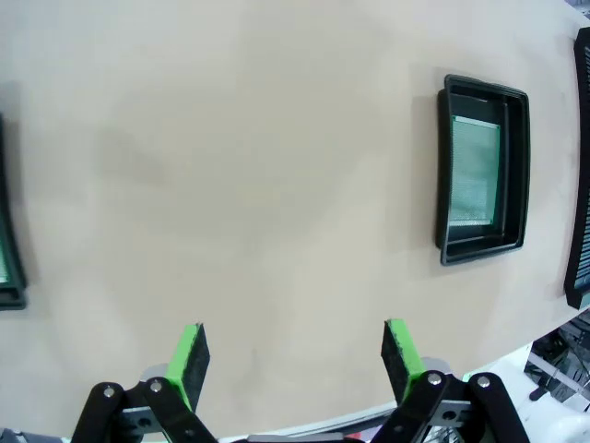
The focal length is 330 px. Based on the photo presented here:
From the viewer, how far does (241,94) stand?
0.256 metres

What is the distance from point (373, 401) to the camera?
0.372 metres

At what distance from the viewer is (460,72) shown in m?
0.318

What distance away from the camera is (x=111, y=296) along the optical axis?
0.254 m

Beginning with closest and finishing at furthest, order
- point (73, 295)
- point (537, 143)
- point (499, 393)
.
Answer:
point (499, 393)
point (73, 295)
point (537, 143)

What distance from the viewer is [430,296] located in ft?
1.190

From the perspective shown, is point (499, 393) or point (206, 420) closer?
point (499, 393)

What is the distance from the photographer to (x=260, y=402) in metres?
0.320

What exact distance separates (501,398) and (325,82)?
269 millimetres

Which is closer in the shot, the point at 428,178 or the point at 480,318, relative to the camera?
the point at 428,178

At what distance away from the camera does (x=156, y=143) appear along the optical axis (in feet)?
0.798

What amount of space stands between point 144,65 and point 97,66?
4.0 cm

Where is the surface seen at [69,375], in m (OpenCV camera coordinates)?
(-0.214, 0.143, 0.252)

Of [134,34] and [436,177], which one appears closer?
[134,34]

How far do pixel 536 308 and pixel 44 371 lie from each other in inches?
27.99

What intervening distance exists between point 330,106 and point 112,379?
12.91 inches

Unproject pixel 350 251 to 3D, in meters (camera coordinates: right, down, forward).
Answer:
(0.059, 0.022, 0.315)

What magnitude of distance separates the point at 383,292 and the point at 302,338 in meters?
0.097

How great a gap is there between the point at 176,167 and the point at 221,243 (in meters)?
0.073

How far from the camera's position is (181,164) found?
0.253 metres

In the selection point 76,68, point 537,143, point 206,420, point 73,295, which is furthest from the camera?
point 537,143

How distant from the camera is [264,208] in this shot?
28.1 cm

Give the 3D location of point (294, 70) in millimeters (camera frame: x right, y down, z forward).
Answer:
(4, -135, 265)
